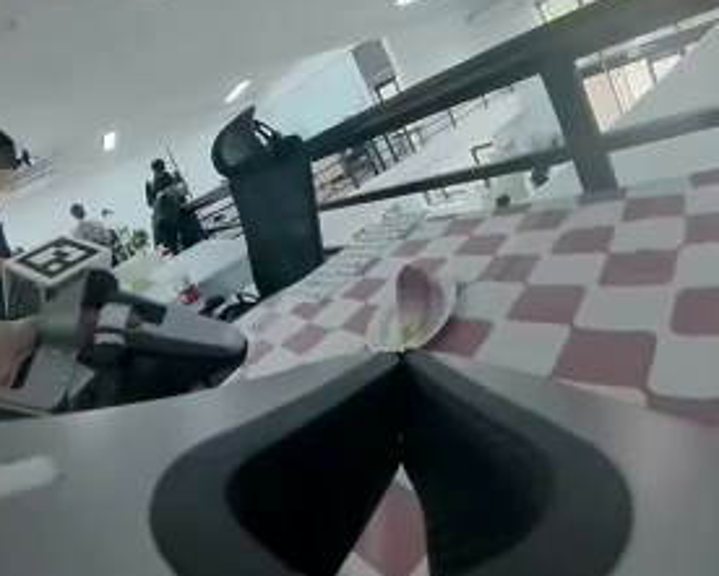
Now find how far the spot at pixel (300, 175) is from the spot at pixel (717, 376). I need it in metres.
1.033 m
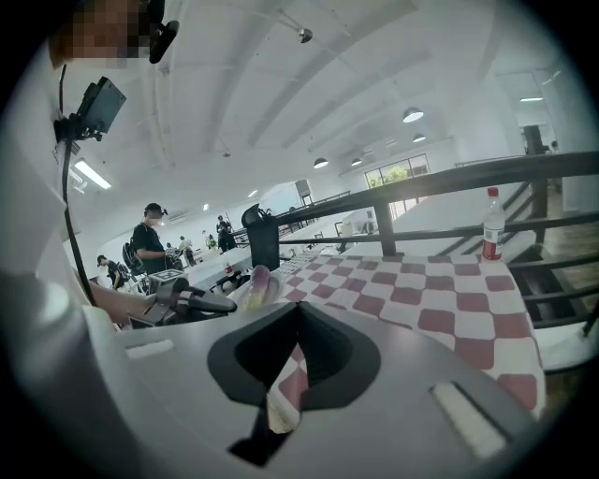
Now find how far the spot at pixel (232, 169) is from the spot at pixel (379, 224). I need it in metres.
5.092 m
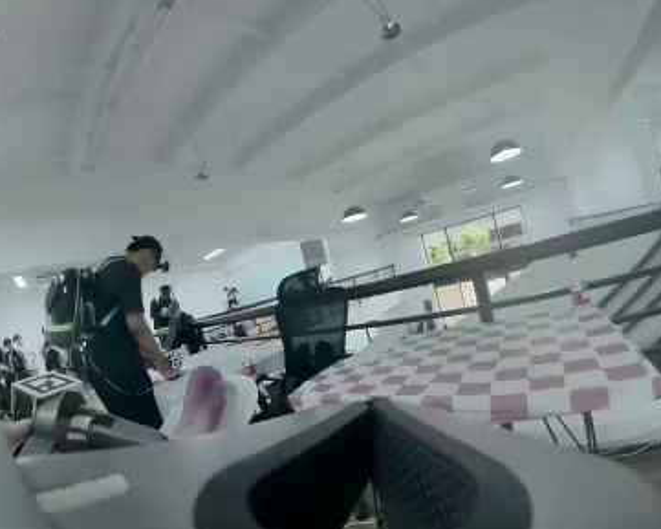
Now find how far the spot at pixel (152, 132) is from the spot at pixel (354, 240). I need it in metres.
4.455 m
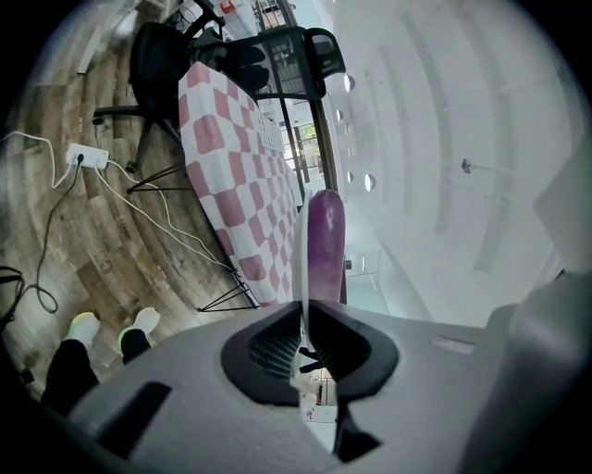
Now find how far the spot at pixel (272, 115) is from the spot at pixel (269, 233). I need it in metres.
5.627 m
